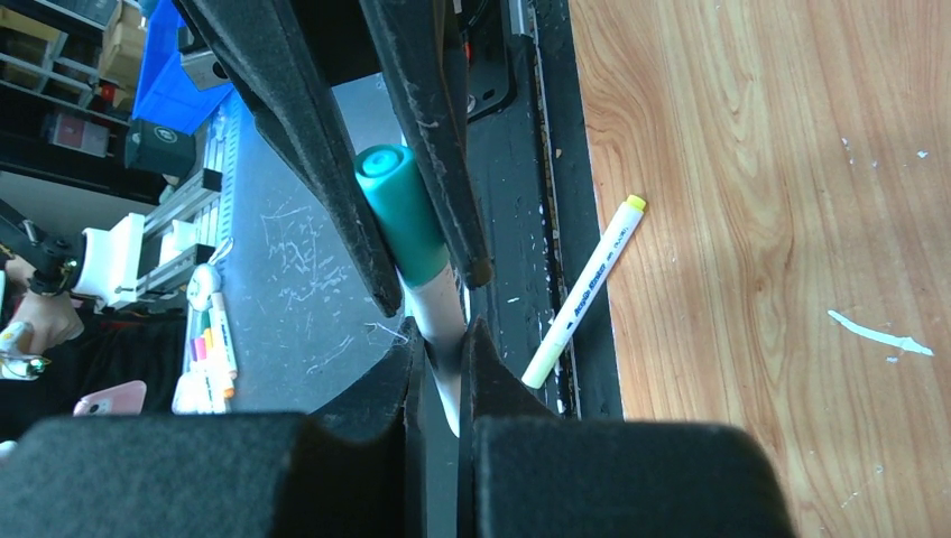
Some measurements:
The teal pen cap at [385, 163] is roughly 1 cm across.
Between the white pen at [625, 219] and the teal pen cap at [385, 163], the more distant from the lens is the white pen.
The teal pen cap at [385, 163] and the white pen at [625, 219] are 20 cm apart.
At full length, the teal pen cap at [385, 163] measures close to 3 cm.
